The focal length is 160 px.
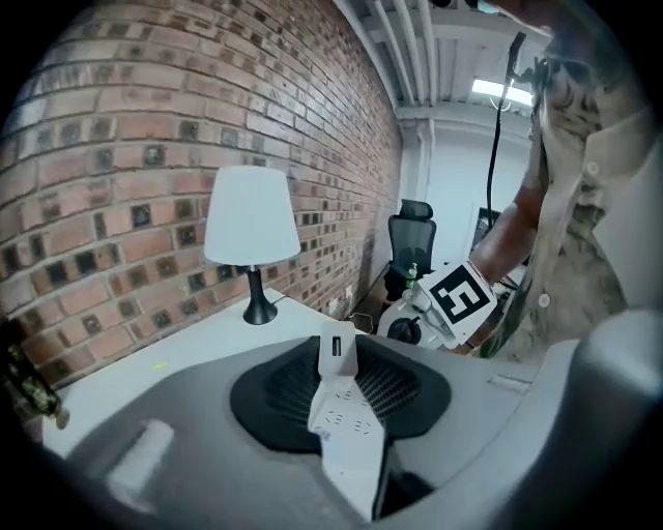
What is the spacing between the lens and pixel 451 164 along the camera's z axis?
182.0 cm

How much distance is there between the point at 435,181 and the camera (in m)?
2.00

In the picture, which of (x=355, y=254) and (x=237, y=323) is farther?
(x=355, y=254)

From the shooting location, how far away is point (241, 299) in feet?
1.48

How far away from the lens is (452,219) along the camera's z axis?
2049 mm

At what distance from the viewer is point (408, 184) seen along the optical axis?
2356 millimetres

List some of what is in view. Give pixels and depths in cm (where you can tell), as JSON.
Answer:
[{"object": "charger", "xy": [337, 355], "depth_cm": 10.0}, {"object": "strip", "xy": [347, 419]}, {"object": "brick wall", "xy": [125, 105]}]

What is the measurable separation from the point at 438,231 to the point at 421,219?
1302 millimetres

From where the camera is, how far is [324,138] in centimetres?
58.8

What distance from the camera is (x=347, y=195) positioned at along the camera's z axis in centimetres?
89.6

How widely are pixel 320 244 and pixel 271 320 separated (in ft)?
1.54

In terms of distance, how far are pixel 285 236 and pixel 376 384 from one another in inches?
10.85

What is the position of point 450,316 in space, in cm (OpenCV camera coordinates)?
(13.2, 6.2, 14.7)

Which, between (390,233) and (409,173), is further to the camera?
(409,173)

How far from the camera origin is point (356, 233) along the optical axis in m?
1.17

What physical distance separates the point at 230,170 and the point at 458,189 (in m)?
2.83

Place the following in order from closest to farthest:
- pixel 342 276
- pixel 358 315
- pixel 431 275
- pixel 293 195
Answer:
pixel 431 275 → pixel 293 195 → pixel 342 276 → pixel 358 315

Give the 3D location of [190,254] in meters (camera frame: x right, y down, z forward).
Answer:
(-0.337, -0.018, 0.293)
